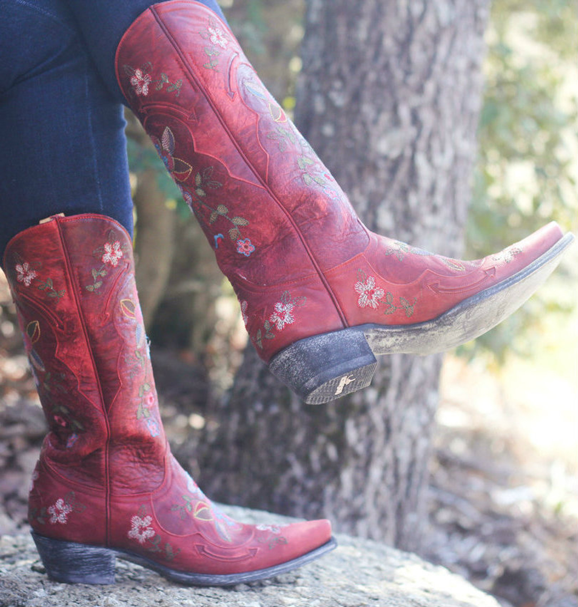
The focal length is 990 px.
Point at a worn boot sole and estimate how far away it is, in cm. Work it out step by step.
Position in the image: (104, 565)
Edge pixels: (41, 558), (329, 550)
Size in the image = sqrt((329 - 41)^2 + (558 - 550)^2) = 288 px
Real size: about 28.3 cm
Depth = focal length * real size / size in the image = 990 * 28.3 / 288 = 97.3 cm
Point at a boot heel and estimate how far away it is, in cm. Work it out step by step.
Position in the image: (326, 366)
Edge pixels: (274, 374), (375, 356)
Size in the image = sqrt((375 - 274)^2 + (374 - 356)^2) = 103 px
Real size: about 9.1 cm
Depth = focal length * real size / size in the image = 990 * 9.1 / 103 = 87.5 cm
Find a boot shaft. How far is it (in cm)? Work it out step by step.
Position in the image: (87, 351)
Edge pixels: (57, 217), (118, 491)
Size in the image = sqrt((118 - 57)^2 + (491 - 217)^2) = 281 px
Real size: about 26.4 cm
Depth = focal length * real size / size in the image = 990 * 26.4 / 281 = 93.0 cm
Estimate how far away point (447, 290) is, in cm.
93.2
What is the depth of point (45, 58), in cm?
87.9
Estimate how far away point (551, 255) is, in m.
0.95
